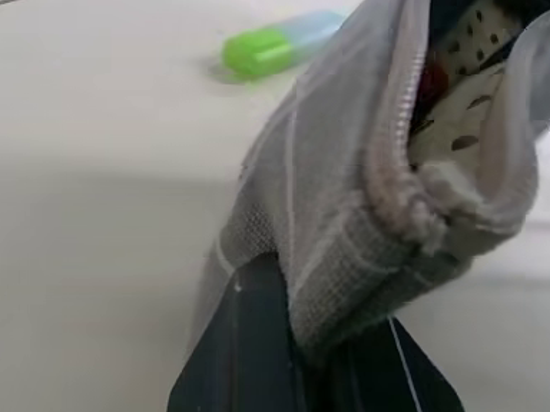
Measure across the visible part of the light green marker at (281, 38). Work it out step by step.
Actual span ≈ 2.6 cm
Endpoints: (277, 23), (290, 67)
Apparent span = √((290 - 277)² + (67 - 23)²) = 46 px
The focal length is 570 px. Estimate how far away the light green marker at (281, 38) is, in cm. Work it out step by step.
Depth = focal length · actual span / apparent span = 570 · 2.6 / 46 = 32.2 cm
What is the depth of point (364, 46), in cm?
8.3
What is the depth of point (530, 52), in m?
0.090
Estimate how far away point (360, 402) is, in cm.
6.0
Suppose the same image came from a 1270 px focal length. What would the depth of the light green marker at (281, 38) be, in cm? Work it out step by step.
Depth = focal length · actual span / apparent span = 1270 · 2.6 / 46 = 71.8 cm
